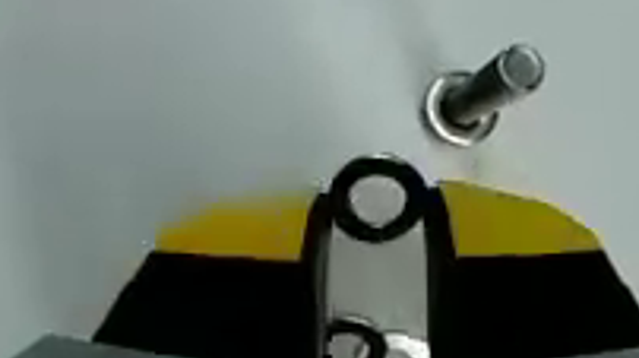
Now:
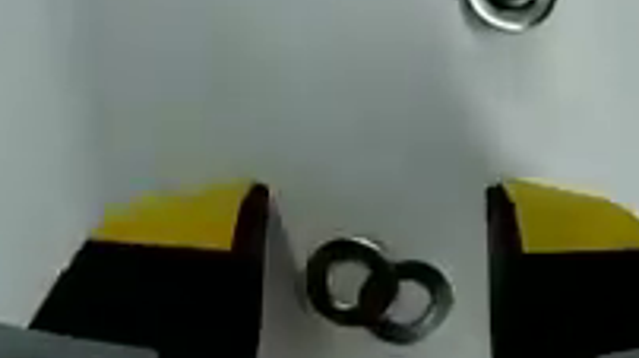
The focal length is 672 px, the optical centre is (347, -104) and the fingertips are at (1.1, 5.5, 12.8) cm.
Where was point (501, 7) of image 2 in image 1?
[453, 125]
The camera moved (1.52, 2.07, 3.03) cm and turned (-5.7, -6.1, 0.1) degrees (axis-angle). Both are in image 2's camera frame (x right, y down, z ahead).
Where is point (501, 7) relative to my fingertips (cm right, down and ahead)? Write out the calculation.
Same point in image 1: (453, 125)
Lens distortion: too large to triangulate
Estimated depth ~ 13.4 cm
Right of the camera ~ 3.2 cm
Down from the camera ~ 2.3 cm
From the fingertips = (right, down, depth) - fingertips = (3.2, 2.3, 13.4) - (1.1, 5.5, 12.8) = (2.1, -3.2, 0.6) cm
Between the fingers? no
